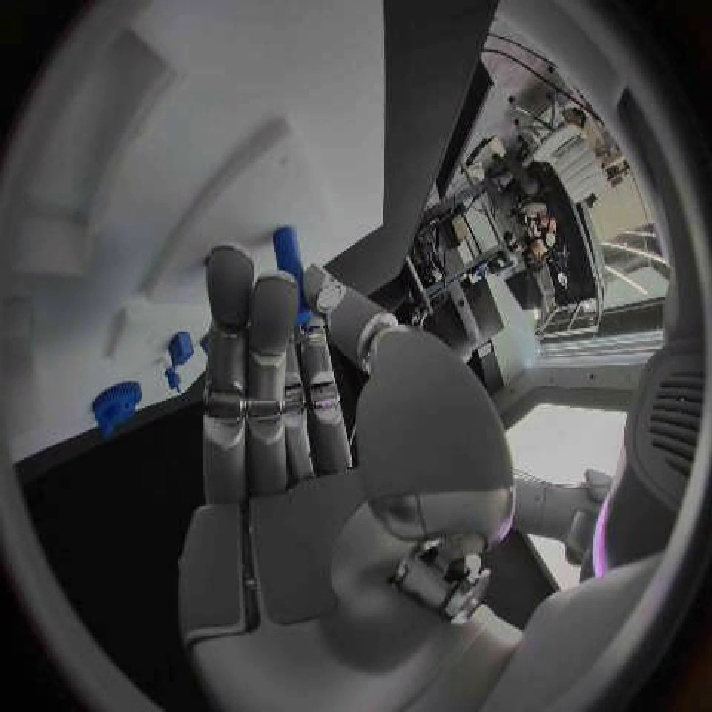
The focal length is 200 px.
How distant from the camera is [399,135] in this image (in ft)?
0.325

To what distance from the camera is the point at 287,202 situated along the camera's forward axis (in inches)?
3.91

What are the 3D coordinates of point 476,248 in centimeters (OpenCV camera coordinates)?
(193.7, -131.9, 255.2)

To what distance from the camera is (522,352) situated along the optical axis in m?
2.820

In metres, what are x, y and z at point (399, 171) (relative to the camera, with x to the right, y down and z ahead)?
(0.040, -0.122, 0.135)

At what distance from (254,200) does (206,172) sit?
0.029m

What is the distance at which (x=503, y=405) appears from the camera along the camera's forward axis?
2720mm

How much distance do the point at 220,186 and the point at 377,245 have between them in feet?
0.775

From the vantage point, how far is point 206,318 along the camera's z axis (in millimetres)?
151

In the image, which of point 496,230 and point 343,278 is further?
point 496,230

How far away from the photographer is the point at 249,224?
0.095 meters

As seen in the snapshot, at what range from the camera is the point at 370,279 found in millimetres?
434

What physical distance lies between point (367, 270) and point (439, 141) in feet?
0.806

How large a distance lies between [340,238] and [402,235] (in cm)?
14.3

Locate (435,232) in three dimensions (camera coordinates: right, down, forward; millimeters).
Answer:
(545, -638, 1132)

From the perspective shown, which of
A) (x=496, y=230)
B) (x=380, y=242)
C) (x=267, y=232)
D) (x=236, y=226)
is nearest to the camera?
(x=236, y=226)

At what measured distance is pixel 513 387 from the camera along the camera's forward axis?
2839 millimetres

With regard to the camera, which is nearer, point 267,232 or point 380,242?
point 267,232

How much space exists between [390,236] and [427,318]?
1.068m

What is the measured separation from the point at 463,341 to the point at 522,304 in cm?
216.8

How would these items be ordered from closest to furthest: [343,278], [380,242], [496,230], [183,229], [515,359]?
[183,229] → [380,242] → [343,278] → [496,230] → [515,359]

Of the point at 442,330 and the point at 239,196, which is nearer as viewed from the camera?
the point at 239,196

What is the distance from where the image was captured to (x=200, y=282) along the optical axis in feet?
0.349
